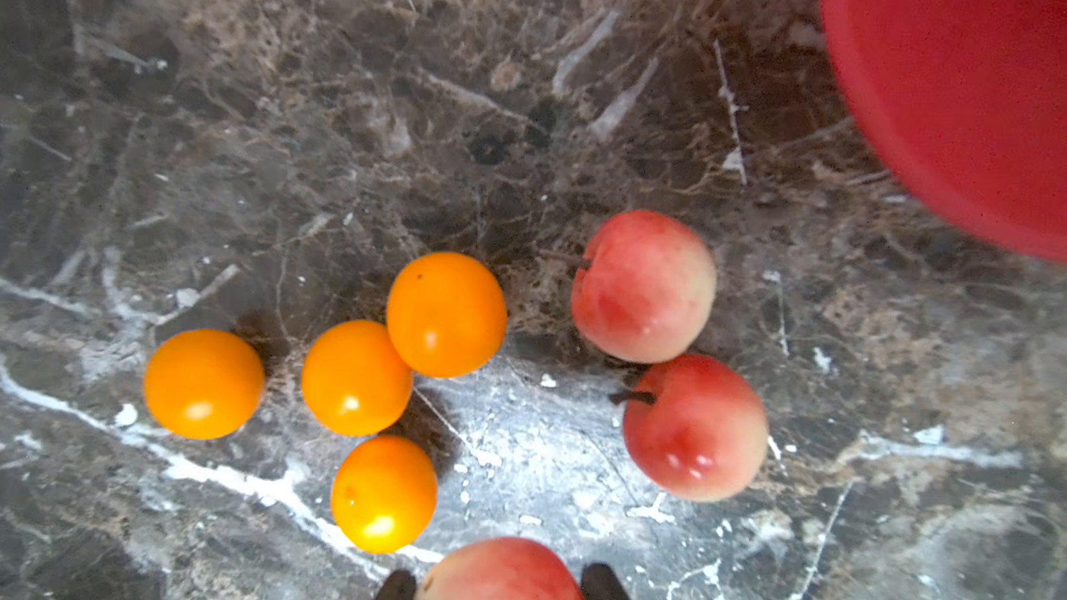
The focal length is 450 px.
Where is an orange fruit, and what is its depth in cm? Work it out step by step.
Pixel: (446, 307)
Edges: (429, 255), (463, 374)
Apparent size = sqrt((463 - 429)**2 + (374 - 255)**2) = 124 px
True size ~ 3.1 cm
Distance = focal length * true size / apparent size = 450 * 3.1 / 124 = 11.2 cm
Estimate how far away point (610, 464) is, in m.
0.149
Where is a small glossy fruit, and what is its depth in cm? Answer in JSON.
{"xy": [204, 377], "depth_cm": 13.8}
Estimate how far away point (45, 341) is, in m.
0.177
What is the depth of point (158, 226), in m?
0.157
